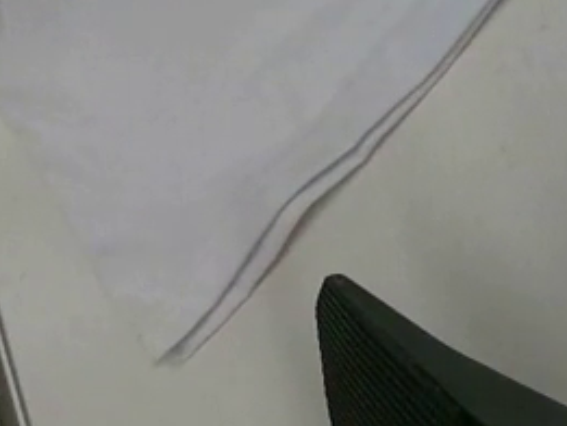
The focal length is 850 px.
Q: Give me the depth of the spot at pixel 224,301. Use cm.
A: 34.7 cm
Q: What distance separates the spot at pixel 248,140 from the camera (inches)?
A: 13.2 in
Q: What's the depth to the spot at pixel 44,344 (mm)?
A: 416 mm
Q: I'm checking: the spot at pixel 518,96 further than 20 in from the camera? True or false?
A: false
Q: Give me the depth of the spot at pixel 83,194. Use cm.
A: 39.2 cm
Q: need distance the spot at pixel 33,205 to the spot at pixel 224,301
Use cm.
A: 12.8 cm
